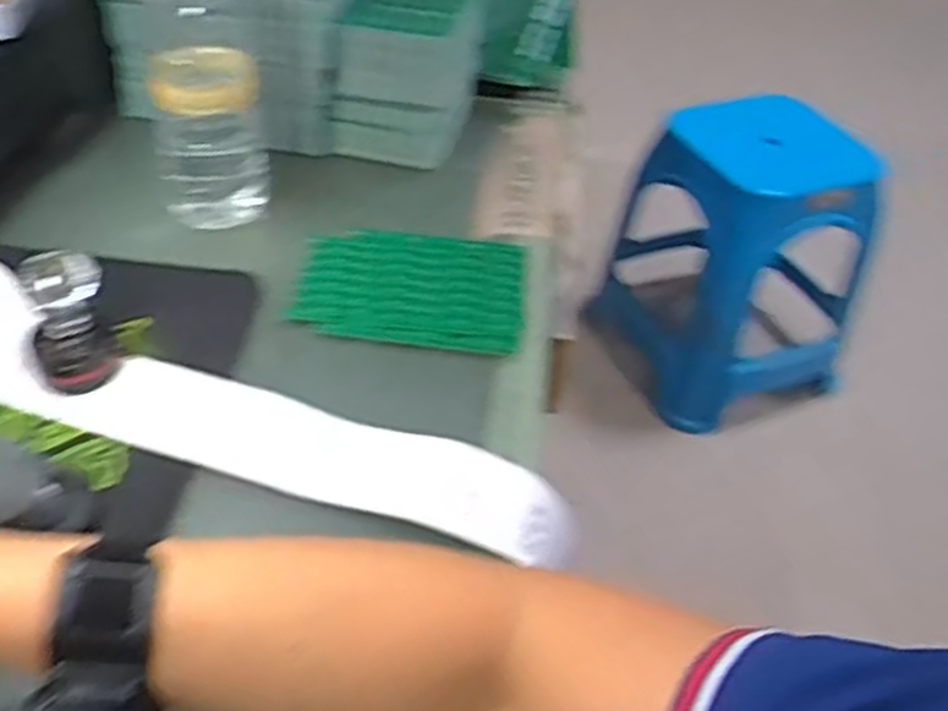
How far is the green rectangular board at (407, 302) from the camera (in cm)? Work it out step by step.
Endpoints: (300, 277), (525, 303)
Physical size ≈ 15.1 cm
Size in the image = √((525 − 300)² + (303 − 277)²) = 226 px
Focal length ≈ 900 px
Distance = focal length × physical size / size in the image = 900 × 15.1 / 226 = 60.1 cm
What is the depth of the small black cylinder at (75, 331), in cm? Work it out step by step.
Endpoints: (52, 250), (87, 393)
Physical size ≈ 8.3 cm
Size in the image = √((87 − 52)² + (393 − 250)²) = 147 px
Distance = focal length × physical size / size in the image = 900 × 8.3 / 147 = 50.8 cm
